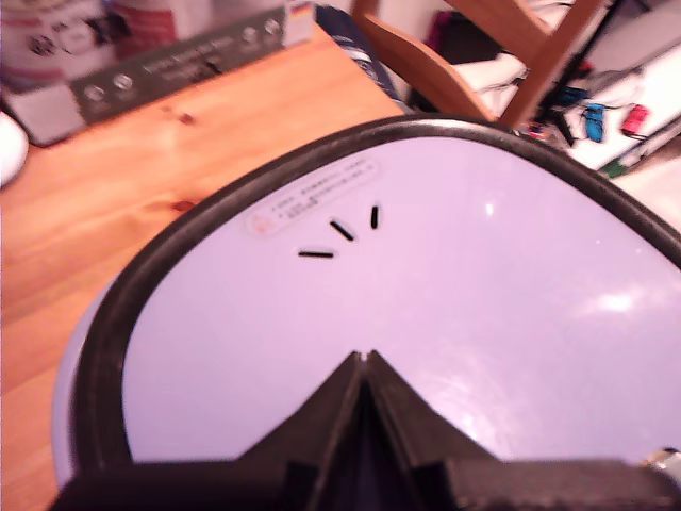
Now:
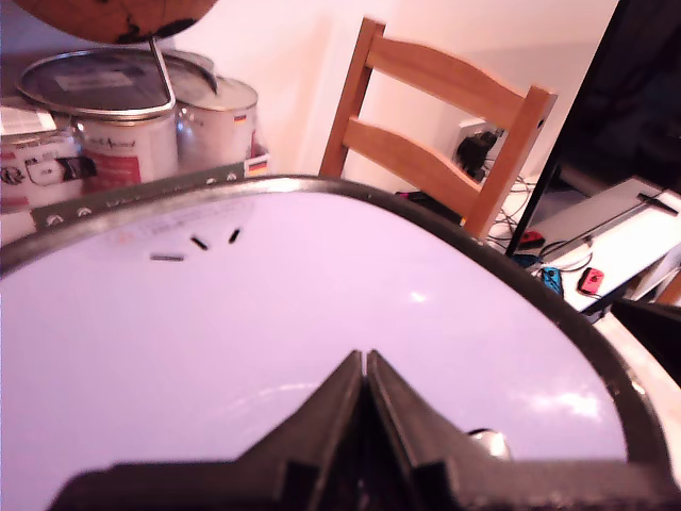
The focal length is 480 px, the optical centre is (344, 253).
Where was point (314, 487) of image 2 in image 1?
on the gripper
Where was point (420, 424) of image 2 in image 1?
on the gripper
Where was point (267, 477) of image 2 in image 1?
on the gripper
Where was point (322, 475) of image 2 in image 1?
on the gripper
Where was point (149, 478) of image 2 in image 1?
on the gripper
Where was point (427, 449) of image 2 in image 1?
on the gripper
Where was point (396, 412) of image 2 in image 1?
on the gripper
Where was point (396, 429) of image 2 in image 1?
on the gripper
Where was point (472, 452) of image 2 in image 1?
on the gripper
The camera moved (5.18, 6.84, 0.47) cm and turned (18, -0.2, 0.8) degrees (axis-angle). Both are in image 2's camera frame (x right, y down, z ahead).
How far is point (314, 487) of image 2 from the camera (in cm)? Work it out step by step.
Match in image 1: it moves with the camera, so can't triangulate
Depth ≈ 7.0 cm
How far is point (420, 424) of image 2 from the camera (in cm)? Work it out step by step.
Match in image 1: it moves with the camera, so can't triangulate
Depth ≈ 9.0 cm
